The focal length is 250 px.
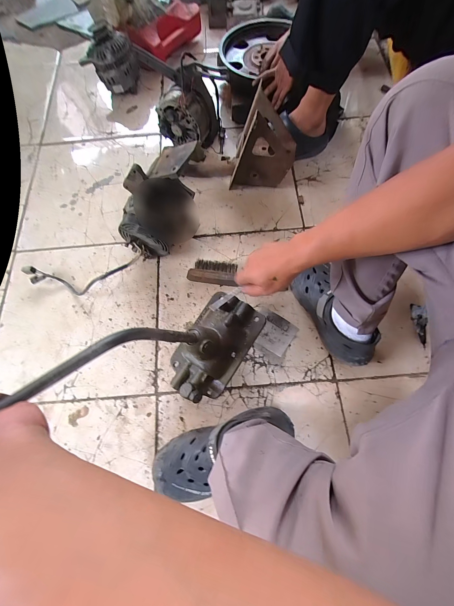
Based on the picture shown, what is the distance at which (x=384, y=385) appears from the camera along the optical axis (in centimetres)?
56.3

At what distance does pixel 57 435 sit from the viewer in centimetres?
54.5

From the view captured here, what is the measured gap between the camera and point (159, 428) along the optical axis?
54.8 cm

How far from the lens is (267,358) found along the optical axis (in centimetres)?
58.9

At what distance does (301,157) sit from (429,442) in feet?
2.617

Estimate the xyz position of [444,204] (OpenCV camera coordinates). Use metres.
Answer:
(0.211, -0.095, 0.246)

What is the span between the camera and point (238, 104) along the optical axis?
30.07 inches

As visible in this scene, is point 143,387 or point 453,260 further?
point 143,387

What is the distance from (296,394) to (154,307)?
392 mm

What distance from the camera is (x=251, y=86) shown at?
748mm

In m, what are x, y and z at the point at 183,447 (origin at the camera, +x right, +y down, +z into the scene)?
(-0.084, 0.278, 0.487)

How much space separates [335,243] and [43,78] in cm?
148.4

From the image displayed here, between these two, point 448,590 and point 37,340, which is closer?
point 448,590

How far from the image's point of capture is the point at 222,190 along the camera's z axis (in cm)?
74.0

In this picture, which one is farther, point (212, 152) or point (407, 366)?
point (212, 152)

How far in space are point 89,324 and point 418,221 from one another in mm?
666

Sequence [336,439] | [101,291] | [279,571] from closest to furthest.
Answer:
[279,571] → [336,439] → [101,291]

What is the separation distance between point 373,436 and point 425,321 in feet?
1.381

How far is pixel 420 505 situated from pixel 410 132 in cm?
34.2

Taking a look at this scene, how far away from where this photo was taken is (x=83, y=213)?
739mm

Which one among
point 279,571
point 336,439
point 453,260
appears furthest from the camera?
point 336,439

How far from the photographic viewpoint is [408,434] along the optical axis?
185mm

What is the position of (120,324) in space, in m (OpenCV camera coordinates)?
(-0.260, 0.053, 0.623)
